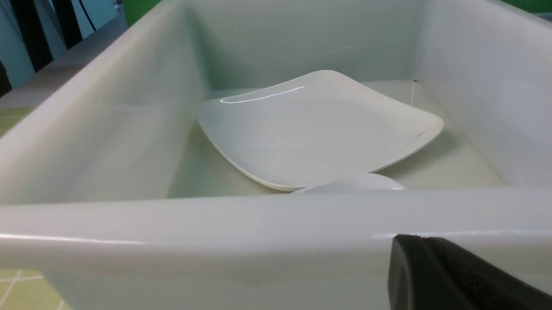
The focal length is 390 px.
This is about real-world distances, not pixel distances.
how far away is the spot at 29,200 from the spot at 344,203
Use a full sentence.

The spot at 344,203 and the spot at 29,200 are 16.7 cm apart.

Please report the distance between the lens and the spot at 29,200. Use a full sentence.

Seen from the camera, the spot at 29,200 lies at a depth of 20.7 cm.

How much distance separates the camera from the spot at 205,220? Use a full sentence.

Judging by eye, the spot at 205,220 is 14.9 cm from the camera.

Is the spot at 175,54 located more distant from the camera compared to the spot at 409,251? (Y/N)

Y.

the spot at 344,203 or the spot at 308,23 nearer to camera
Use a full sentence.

Comparing how far the spot at 344,203 and the spot at 308,23 are from the camera, the nearer is the spot at 344,203.

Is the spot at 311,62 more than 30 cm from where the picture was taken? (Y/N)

Y.

